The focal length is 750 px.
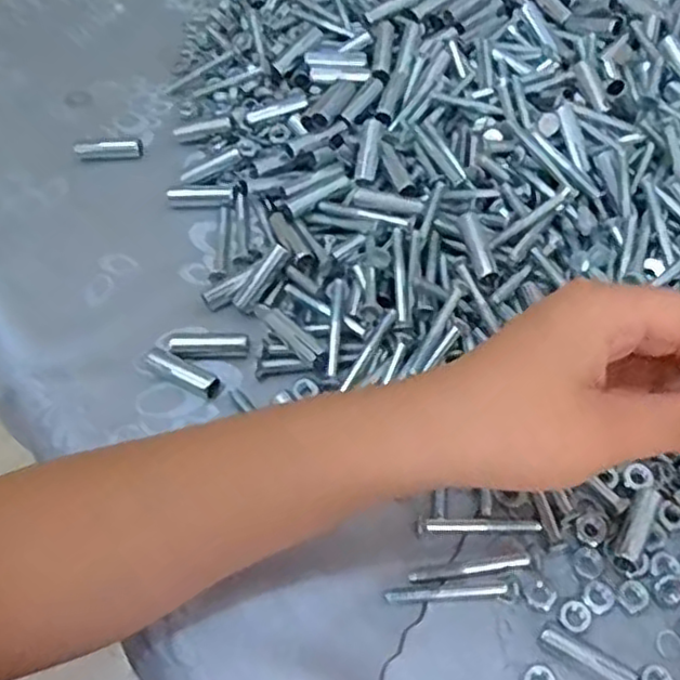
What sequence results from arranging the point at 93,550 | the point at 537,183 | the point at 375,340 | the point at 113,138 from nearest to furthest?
1. the point at 93,550
2. the point at 375,340
3. the point at 537,183
4. the point at 113,138

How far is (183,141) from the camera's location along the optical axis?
0.47 m

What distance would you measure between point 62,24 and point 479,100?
1.020 ft

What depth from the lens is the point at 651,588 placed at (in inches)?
12.17

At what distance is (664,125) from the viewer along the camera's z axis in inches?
15.35

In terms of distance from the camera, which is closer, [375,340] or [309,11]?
[375,340]

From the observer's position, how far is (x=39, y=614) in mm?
281

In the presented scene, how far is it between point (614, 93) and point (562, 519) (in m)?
0.24

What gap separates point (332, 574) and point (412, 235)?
6.80 inches

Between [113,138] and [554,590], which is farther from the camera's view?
[113,138]

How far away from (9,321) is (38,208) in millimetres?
81

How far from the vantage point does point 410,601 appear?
1.027 ft

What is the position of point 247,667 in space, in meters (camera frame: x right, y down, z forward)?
(-0.037, 0.131, 0.302)

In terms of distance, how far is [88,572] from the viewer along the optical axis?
27.9 cm

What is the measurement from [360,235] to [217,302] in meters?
0.09

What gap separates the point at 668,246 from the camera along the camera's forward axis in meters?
0.39

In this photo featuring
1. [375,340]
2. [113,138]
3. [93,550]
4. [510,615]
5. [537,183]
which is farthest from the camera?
[113,138]

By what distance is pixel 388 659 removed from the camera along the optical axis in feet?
0.99

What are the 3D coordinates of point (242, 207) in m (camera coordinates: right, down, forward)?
(-0.057, -0.078, 0.437)

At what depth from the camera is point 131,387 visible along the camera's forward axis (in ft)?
1.24

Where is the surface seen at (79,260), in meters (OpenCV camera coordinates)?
(-0.146, -0.045, 0.428)

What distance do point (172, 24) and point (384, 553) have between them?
41.8cm

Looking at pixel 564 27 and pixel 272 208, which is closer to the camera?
pixel 272 208
